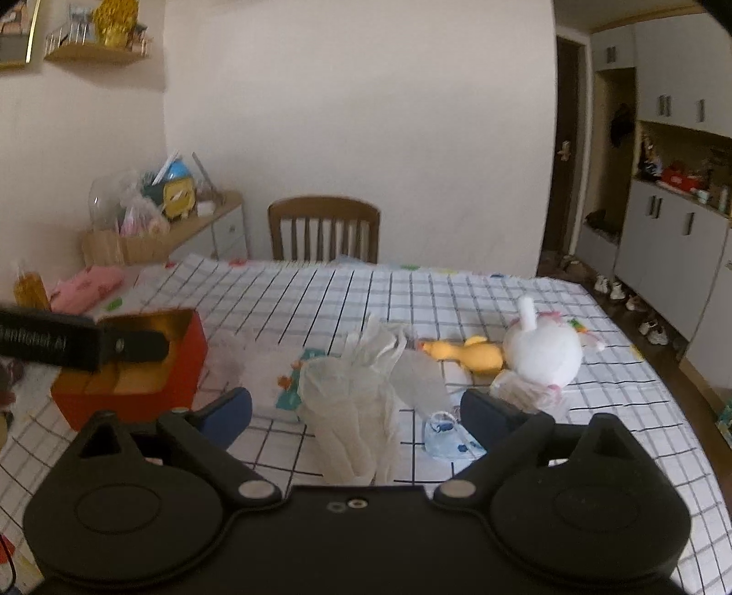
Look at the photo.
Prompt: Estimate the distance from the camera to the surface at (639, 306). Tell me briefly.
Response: Somewhere near 191.5 cm.

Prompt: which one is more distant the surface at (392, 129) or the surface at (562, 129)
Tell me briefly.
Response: The surface at (562, 129) is the more distant one.

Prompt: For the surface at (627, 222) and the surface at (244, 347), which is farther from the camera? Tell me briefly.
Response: Probably the surface at (627, 222).

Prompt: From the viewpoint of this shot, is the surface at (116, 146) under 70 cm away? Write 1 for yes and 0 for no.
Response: 0

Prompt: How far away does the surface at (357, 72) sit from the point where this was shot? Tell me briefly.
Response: Roughly 104.2 cm.

